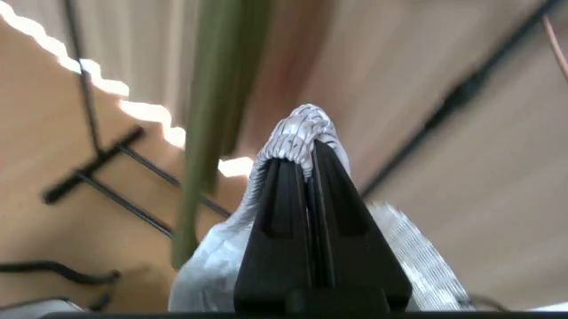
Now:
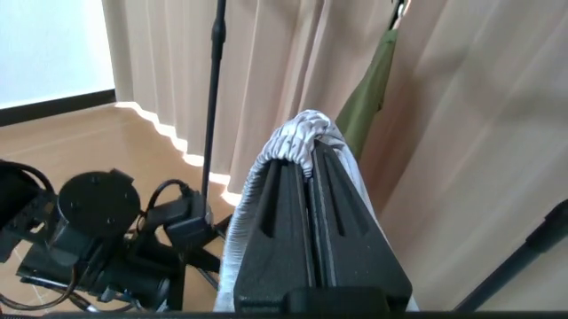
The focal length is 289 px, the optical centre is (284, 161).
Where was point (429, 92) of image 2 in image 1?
out of view
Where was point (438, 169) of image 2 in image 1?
[351, 58]
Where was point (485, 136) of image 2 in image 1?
[399, 17]
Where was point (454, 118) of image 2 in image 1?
out of view
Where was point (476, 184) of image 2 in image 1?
[386, 73]
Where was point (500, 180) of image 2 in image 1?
[408, 67]
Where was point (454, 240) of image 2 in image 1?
[363, 133]
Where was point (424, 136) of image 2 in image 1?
[338, 17]
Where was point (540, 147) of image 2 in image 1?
[448, 28]
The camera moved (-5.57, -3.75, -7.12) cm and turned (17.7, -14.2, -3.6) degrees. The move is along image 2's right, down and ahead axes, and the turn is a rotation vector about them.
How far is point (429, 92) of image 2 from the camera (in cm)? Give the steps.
Match in image 1: out of view, so can't triangulate
Estimated depth: about 61.5 cm
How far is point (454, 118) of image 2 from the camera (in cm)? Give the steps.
Match in image 1: out of view, so can't triangulate
Estimated depth: about 60.8 cm
